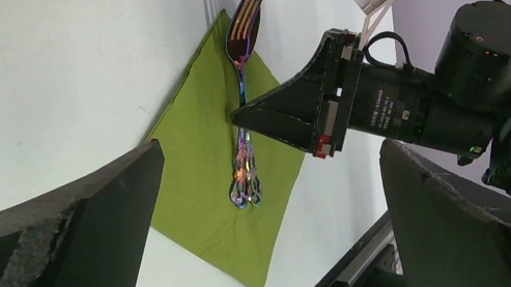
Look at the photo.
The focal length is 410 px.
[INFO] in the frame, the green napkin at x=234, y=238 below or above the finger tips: below
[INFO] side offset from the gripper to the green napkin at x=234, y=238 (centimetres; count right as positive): -3.5
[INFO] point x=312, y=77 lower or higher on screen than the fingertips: higher
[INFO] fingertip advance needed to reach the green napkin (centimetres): 6.0
